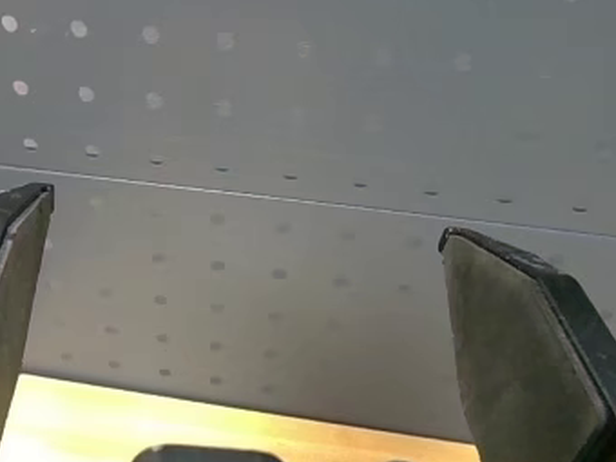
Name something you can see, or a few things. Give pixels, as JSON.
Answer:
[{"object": "tabletop", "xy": [84, 455]}]

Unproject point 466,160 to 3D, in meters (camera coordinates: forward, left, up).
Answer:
(0.243, -0.051, 0.023)

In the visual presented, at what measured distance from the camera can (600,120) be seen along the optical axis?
22.9cm

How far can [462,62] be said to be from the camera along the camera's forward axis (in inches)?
8.68

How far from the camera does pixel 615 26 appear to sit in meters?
0.210

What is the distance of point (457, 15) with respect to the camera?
21.1cm

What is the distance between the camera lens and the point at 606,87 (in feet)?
0.728

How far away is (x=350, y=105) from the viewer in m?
0.237

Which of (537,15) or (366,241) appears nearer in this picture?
(537,15)

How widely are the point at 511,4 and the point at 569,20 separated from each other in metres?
0.017

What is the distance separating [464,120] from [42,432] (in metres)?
0.247

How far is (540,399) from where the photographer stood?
0.096m

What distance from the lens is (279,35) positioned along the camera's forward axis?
8.84 inches

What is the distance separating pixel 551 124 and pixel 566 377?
0.508 feet

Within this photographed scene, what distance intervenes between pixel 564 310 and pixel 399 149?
0.154 metres

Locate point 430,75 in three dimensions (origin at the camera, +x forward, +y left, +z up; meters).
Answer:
(0.225, -0.037, 0.048)
